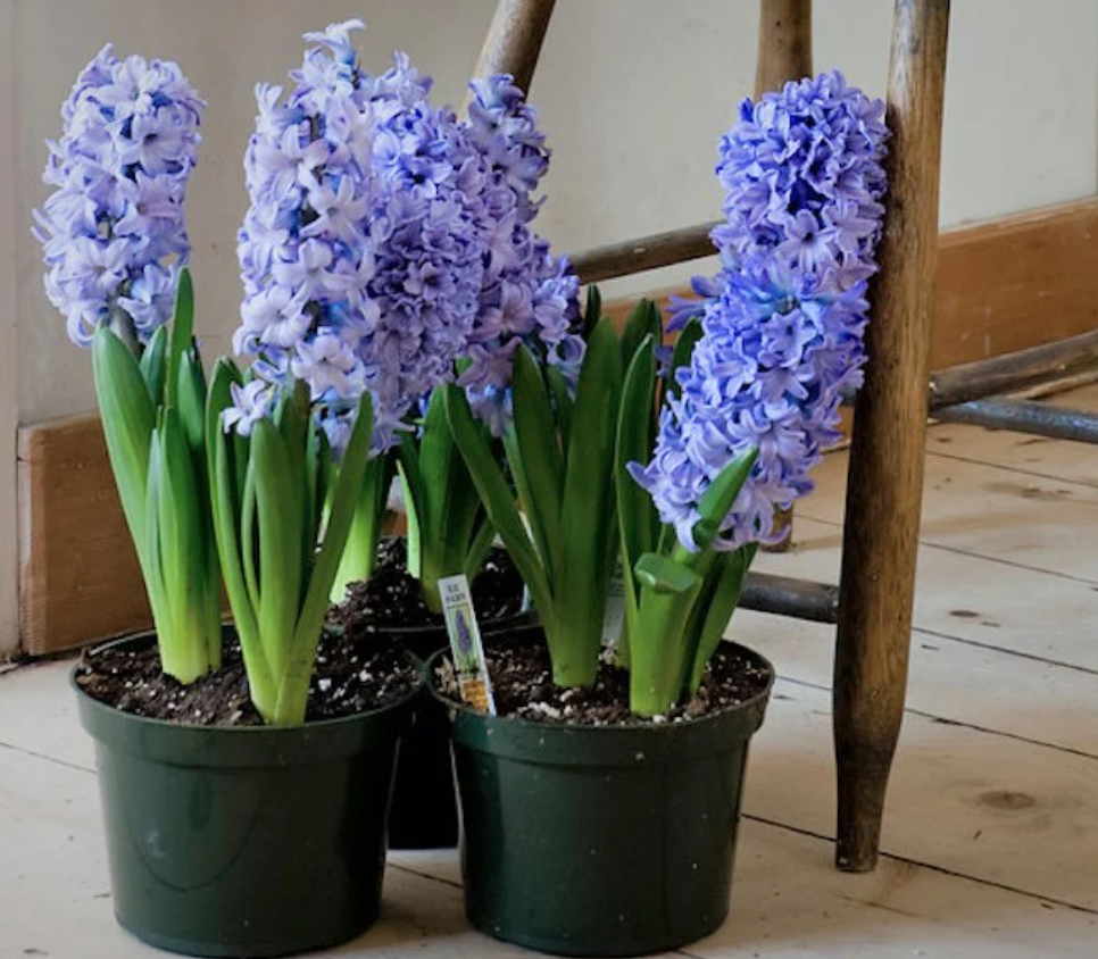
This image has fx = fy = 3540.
distance from camera to the potted hyacinth plant near (480, 314):
1.6 meters.
measured depth of the hyacinth flower spike near (321, 350):
1.5 meters.
the plastic plant tag near (466, 644) distance from viewpoint:
1.6 meters.
viewer distance to the green plastic pot near (430, 751):
1.7 meters.
the spot at (217, 121) depth from viewpoint:
2.1 meters.
distance from camera to the spot at (1006, 781):
1.8 meters.
camera range gap the spot at (579, 128) over the spot at (667, 491):
0.8 meters.
